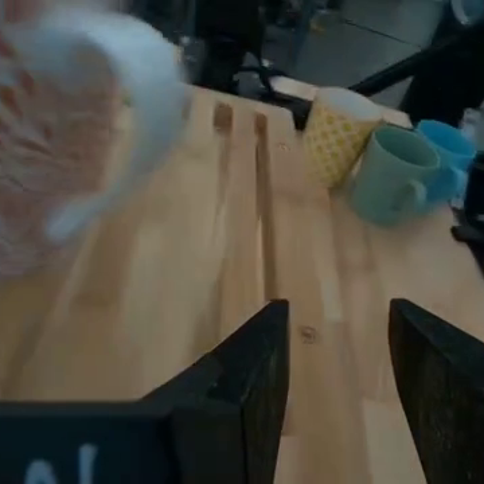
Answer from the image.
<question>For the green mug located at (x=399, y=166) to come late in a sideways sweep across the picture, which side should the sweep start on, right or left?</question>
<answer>left</answer>
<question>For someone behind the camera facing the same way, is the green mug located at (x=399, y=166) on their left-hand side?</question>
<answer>no</answer>
